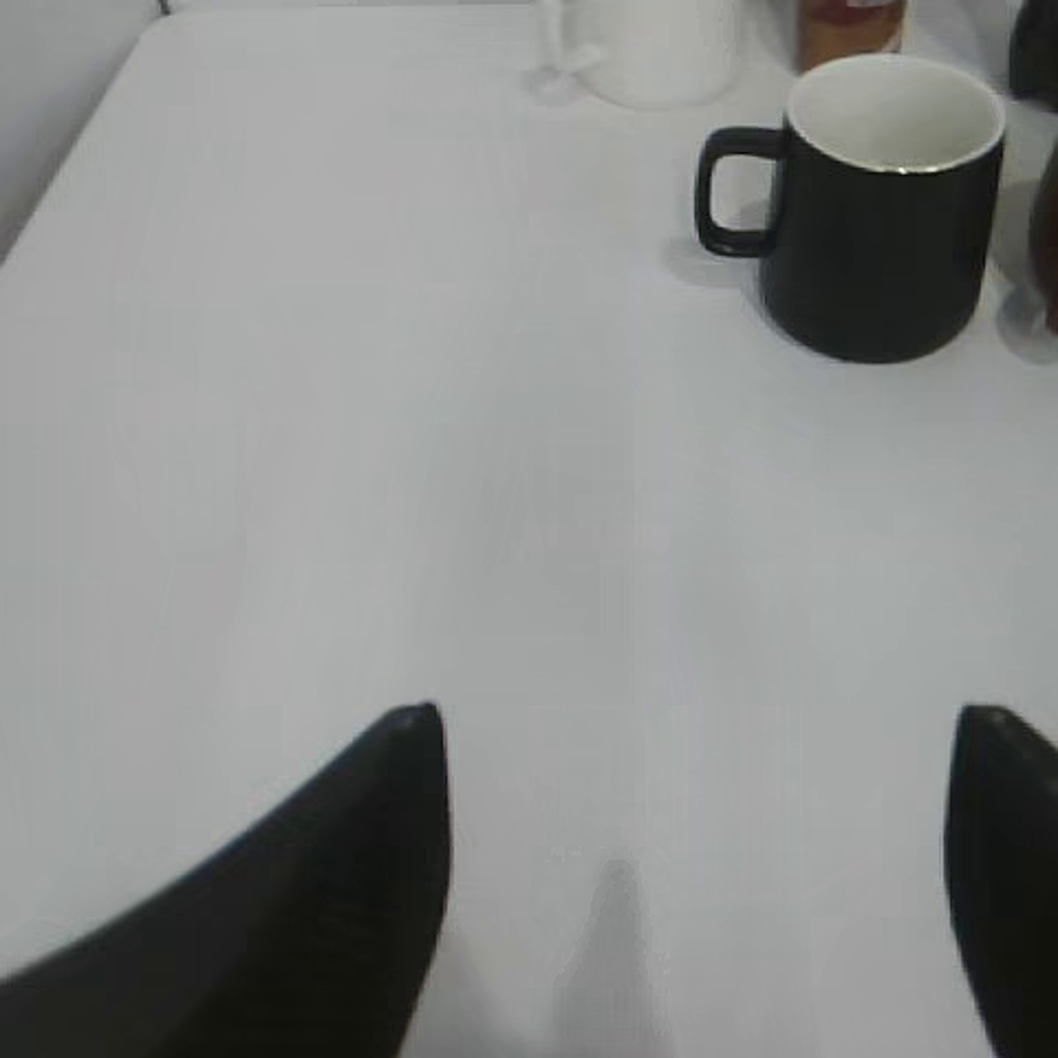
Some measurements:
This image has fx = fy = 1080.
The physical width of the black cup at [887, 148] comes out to 0.112 m.
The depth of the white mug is 0.536 m.
